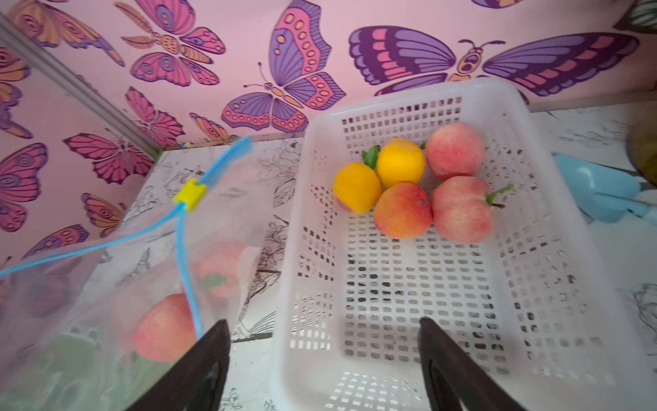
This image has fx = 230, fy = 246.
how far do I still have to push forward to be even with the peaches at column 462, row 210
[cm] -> 16.8cm more.
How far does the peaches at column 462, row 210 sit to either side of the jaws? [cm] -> Estimate: 15.6cm right.
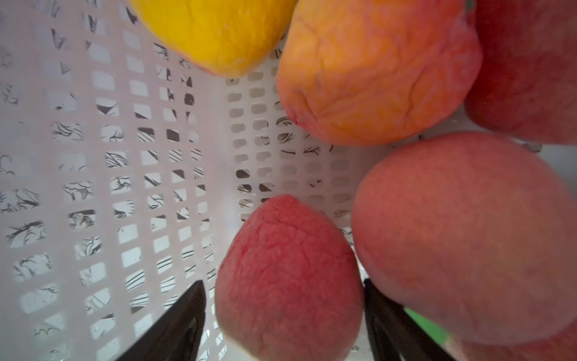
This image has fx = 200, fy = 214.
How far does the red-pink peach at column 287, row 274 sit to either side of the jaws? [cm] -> Estimate: 0.1cm right.
